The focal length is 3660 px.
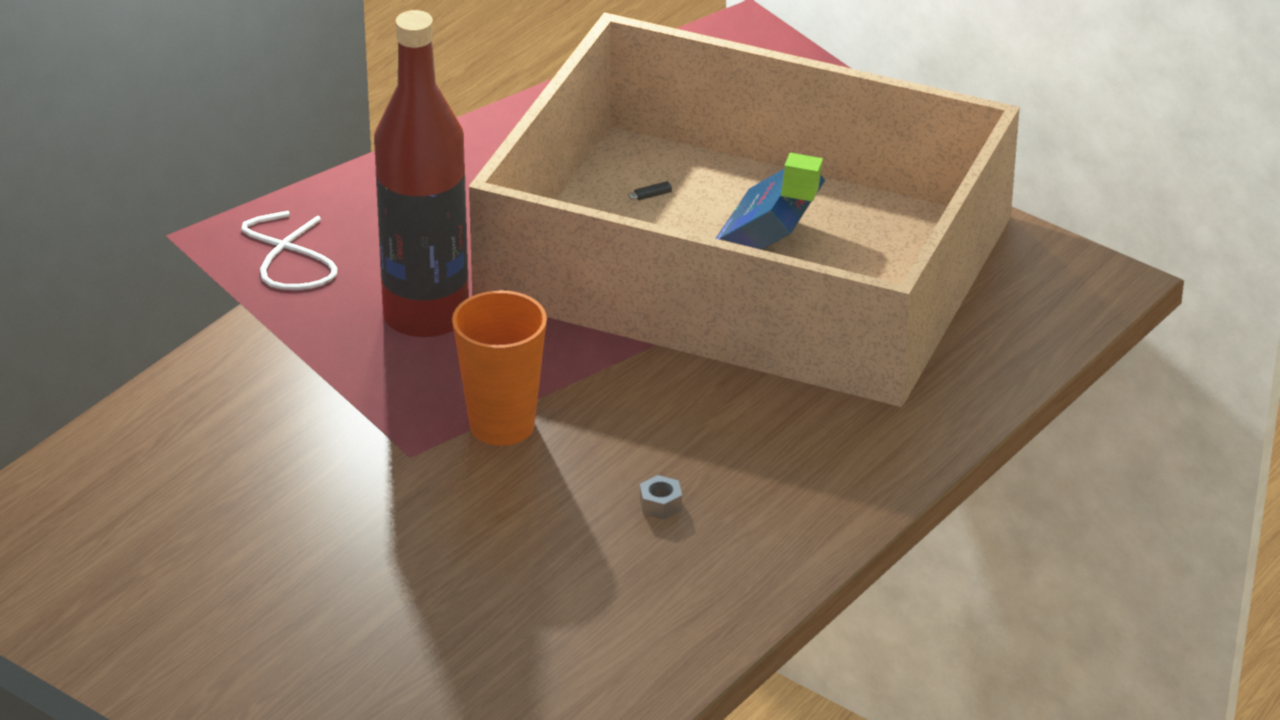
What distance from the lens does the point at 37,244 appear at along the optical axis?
3.516 m

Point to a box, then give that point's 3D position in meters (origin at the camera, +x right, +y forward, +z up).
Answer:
(764, 215), at (0.109, 3.209, 0.127)

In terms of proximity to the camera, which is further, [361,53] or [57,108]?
[361,53]

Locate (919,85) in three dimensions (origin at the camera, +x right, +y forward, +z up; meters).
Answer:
(0.250, 3.275, 0.245)

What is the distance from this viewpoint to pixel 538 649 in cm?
286.3

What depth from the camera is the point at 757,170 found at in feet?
11.069

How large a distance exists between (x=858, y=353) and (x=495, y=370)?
315 millimetres

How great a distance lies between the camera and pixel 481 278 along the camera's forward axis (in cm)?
320.6

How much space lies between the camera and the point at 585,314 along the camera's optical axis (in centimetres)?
318.3

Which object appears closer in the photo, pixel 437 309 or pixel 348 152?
pixel 437 309

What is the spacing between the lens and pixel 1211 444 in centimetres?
359.2

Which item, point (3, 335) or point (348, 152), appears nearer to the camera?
point (3, 335)

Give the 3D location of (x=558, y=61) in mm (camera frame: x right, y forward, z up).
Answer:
(-116, 5206, 424)

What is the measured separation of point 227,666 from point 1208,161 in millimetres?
1107

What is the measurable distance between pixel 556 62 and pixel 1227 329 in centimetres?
187.4

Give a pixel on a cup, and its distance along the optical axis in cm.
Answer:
(500, 363), 299.5 cm

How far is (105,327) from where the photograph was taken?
365.2 cm

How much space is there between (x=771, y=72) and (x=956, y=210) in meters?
0.281

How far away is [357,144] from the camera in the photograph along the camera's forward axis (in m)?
3.880
